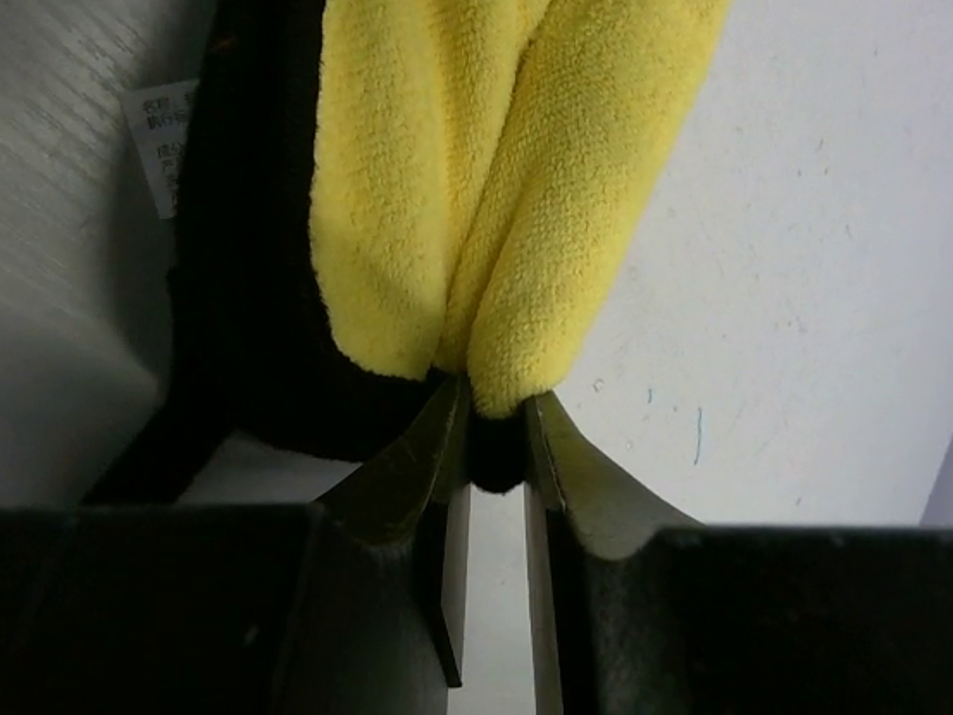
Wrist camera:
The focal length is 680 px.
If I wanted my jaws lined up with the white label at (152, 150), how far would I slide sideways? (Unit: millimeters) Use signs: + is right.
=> -54
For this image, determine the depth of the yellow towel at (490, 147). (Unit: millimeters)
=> 137
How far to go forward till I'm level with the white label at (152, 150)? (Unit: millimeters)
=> 7
